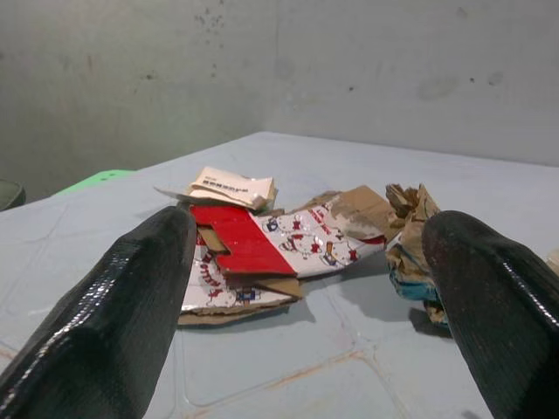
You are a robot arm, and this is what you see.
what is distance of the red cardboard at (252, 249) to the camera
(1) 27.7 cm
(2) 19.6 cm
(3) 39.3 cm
(1)
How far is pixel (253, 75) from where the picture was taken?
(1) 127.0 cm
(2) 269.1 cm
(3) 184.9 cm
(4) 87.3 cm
(4)
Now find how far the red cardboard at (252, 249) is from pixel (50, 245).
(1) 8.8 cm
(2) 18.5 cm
(2)
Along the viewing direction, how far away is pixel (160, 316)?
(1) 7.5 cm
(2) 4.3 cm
(1)
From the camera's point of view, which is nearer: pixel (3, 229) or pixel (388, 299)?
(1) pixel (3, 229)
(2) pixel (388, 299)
(2)
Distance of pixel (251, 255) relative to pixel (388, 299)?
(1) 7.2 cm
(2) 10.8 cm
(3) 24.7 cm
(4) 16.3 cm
(2)
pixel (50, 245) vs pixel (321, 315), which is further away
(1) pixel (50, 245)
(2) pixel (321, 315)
(1)
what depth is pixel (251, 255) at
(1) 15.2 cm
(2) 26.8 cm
(2)
